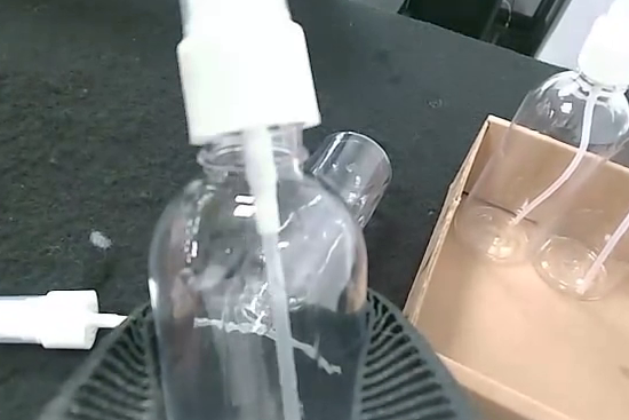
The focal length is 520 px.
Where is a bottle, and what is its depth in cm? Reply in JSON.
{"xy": [580, 108], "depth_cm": 22.8}
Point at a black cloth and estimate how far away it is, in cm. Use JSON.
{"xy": [58, 136], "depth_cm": 26.9}
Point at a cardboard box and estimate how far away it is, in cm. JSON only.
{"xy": [559, 371], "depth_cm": 22.7}
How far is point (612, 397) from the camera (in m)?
0.222
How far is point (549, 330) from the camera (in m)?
0.239
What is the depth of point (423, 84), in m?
0.346
